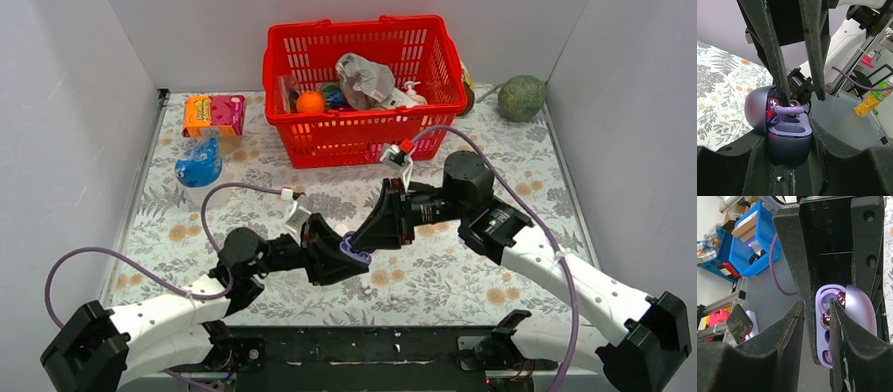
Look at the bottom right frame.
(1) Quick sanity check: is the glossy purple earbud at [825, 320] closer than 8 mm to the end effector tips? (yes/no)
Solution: no
